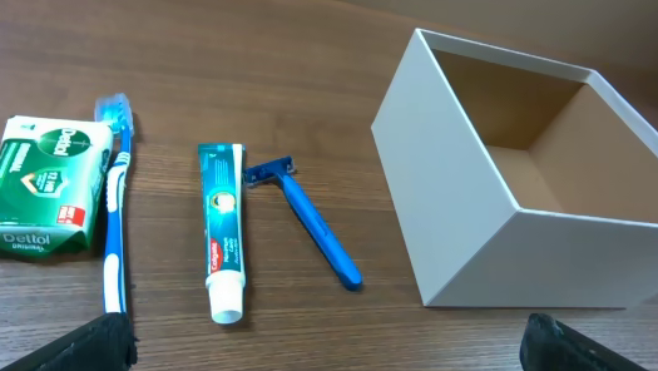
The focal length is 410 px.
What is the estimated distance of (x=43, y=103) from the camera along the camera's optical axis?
29.4 centimetres

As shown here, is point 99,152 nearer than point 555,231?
No

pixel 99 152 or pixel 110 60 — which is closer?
pixel 99 152

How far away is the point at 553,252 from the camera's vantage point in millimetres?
229

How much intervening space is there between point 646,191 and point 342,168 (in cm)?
23.6

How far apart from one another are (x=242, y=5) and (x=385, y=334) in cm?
40.8

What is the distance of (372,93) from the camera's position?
1.403 feet

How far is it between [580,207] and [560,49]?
0.444 meters

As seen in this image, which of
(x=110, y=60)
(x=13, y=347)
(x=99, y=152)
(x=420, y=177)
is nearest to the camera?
(x=13, y=347)

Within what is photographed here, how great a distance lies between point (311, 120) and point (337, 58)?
0.423 ft

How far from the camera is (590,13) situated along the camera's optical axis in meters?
0.650

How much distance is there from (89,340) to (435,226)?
0.706ft

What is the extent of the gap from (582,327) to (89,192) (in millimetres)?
339

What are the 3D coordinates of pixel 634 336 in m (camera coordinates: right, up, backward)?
(0.229, -0.113, -0.300)

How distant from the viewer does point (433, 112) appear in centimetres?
27.5

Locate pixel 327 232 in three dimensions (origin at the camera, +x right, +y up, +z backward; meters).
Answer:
(-0.001, -0.031, -0.268)

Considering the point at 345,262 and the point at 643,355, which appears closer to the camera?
the point at 345,262

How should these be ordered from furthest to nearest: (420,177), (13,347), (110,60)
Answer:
(110,60)
(420,177)
(13,347)

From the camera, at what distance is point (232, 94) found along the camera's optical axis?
0.362 m

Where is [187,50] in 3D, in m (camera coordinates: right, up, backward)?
(-0.135, 0.129, -0.389)

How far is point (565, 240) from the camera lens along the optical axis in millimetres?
220

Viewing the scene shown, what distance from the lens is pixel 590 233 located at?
0.217 meters

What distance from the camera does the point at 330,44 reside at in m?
0.475
